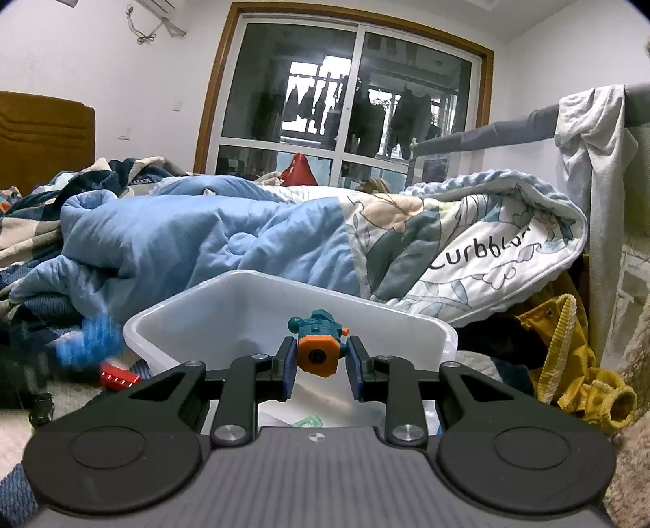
Q: I want the depth gap: how far behind the patterned blanket at pixel [467, 252] is the grey bed rail at pixel [508, 126] (centimeters)? Roughly is fine.
A: 20 cm
Q: what depth is the rumpled blue quilt at pixel [195, 240] at
Answer in centimeters. Roughly is fine.
A: 38 cm
Q: Give me the range from the camera to the spot at [287, 77]. Answer in centimeters. Roughly is fine.
A: 211 cm
Q: Taking the yellow garment at pixel [569, 366] as the closer one, how much farther is the red brick at pixel [118, 377] (centimeters)? Roughly is fine.
A: 4 cm
Q: distance camera the white container at pixel [203, 309]
Answer in centimeters. Roughly is fine.
A: 32 cm
Q: Would you say the spot at [169, 32] is behind the spot at [572, 382], depth-wise, from the camera's view?
A: Yes
Q: Given the spot at [572, 198] and the spot at [372, 85], return the one farther from the camera.
A: The spot at [372, 85]
